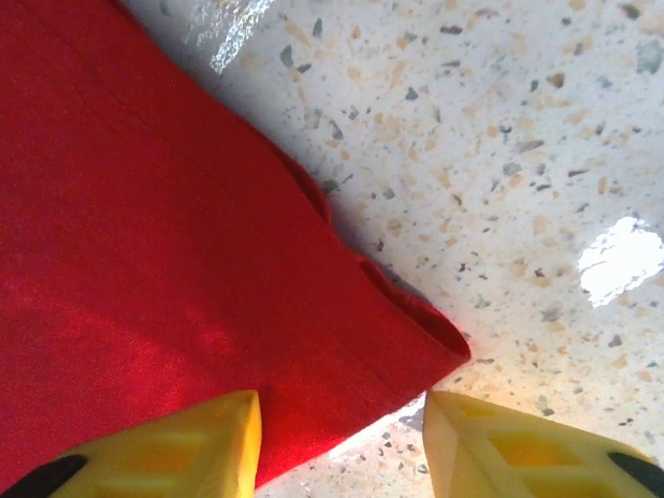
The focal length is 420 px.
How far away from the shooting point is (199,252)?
88mm

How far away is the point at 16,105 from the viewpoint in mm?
87

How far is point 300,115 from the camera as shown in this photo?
7.8cm

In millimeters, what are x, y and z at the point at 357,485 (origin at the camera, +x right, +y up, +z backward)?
(6, -59, -104)

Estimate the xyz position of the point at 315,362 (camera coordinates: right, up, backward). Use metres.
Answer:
(-0.003, -0.024, -0.088)

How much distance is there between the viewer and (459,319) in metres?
0.083

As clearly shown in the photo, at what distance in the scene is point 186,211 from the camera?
8.6 centimetres

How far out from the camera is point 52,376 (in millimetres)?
111

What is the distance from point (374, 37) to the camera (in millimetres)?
70

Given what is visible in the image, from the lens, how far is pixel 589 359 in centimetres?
7.9

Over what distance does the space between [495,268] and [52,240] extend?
9.7 cm

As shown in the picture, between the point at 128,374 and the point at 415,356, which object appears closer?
the point at 415,356

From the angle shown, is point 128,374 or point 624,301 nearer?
point 624,301

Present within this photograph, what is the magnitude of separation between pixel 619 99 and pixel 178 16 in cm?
7.6

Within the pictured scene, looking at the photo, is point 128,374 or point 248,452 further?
point 128,374

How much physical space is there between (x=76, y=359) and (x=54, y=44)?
0.241ft

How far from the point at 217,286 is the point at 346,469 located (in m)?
0.056
